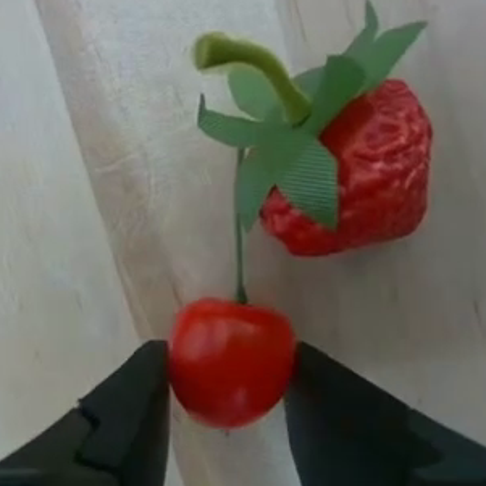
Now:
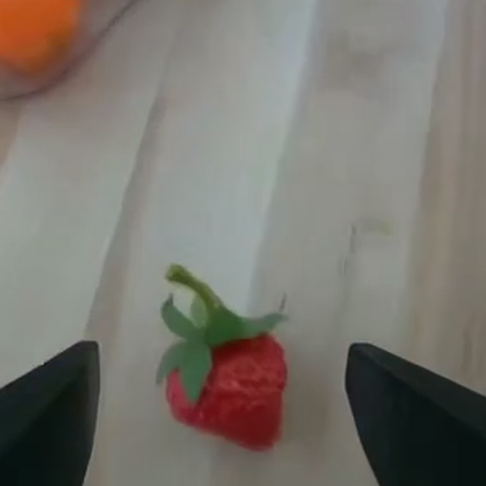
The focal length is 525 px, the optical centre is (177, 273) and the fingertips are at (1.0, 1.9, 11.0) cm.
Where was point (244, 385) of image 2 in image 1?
[391, 158]
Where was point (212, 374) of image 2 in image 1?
[342, 170]
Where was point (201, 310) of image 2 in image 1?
[264, 94]
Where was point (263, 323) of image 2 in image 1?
[386, 54]
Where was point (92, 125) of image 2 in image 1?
out of view
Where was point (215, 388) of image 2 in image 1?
[352, 186]
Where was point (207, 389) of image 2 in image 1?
[343, 194]
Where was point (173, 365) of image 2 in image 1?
[264, 189]
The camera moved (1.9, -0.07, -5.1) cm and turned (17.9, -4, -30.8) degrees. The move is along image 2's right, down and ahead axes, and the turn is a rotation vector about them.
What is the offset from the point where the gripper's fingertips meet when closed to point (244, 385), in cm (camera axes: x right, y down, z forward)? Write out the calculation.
In image 1: (391, 158)
Lens distortion: small
Without the rotation = (391, 158) rotated by (-17.9, 4, 30.8) degrees = (423, 457)
Parallax in x = 423 - 244 = 179 px
Pixels from centre = 423 - 177 = 246 px
Depth = (focal length * move right - pixels from centre * move ahead) / parallax = (525 * 1.9 - 246 * (-5.1)) / 179 = (997.5 - (-1254.6)) / 179 = 2252.1 / 179 = 12.6 cm
Right of the camera = (x - centre x) * depth / focal length = (244 - 177) * 12.6 / 525 = 1.6 cm
Down from the camera = (y - centre y) * depth / focal length = (385 - 273) * 12.6 / 525 = 2.7 cm
Offset = (right, down, depth) - fingertips = (1.6, 2.7, 12.6) - (1.0, 1.9, 11.0) = (0.6, 0.8, 1.6) cm
Would the fingertips close on that exact spot? maybe
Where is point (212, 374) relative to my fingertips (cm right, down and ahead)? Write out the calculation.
In image 1: (342, 170)
Lens distortion: small
Without the rotation = (342, 170) rotated by (-17.9, 4, 30.8) degrees = (371, 441)
Parallax in x = 371 - 212 = 159 px
Pixels from centre = 371 - 177 = 194 px
Depth = (focal length * move right - pixels from centre * move ahead) / parallax = (525 * 1.9 - 194 * (-5.1)) / 159 = (997.5 - (-989.4)) / 159 = 1986.9 / 159 = 12.5 cm
Right of the camera = (x - centre x) * depth / focal length = (212 - 177) * 12.5 / 525 = 0.8 cm
Down from the camera = (y - centre y) * depth / focal length = (374 - 273) * 12.5 / 525 = 2.4 cm
Offset = (right, down, depth) - fingertips = (0.8, 2.4, 12.5) - (1.0, 1.9, 11.0) = (-0.2, 0.5, 1.5) cm
Would the fingertips close on that exact spot? maybe
